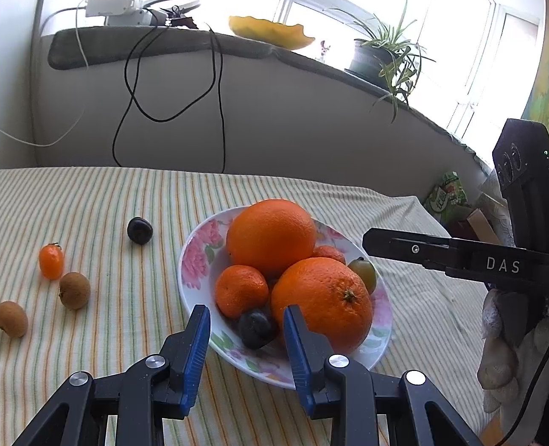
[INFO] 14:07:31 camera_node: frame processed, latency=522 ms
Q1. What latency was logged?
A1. The logged latency was 522 ms.

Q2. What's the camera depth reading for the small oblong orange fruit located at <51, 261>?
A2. around 5.7 inches

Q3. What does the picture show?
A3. A black robot gripper is over a striped surface with a plate of round fruit-like objects and a few smaller ones beside it.

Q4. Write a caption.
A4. A robot gripper reaches toward a full plate on a striped tablecloth.

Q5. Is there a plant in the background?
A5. Yes, in a dark pot.

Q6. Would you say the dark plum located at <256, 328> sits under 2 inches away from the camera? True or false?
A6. false

